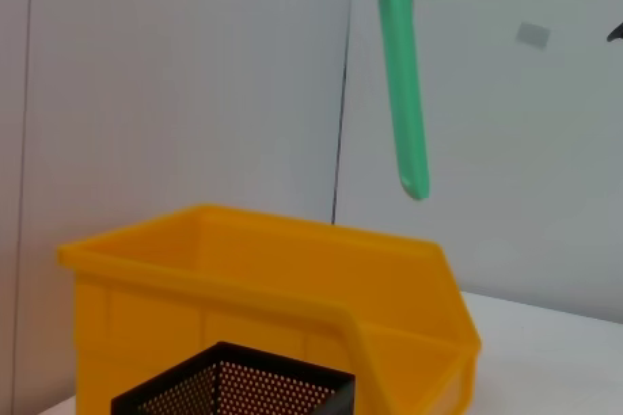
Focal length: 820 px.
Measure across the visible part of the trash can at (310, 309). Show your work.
True size ~ 23.2 cm
Opposite edges: (75, 309), (467, 309)
Size in the image = 467 - 75 = 392 px
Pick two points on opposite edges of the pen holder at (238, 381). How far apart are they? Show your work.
True size ~ 8.3 cm
Opposite edges: (154, 378), (354, 378)
Size in the image = 354 - 154 = 200 px
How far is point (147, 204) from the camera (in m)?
0.610
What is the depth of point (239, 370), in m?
0.379
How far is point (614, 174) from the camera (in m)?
0.780
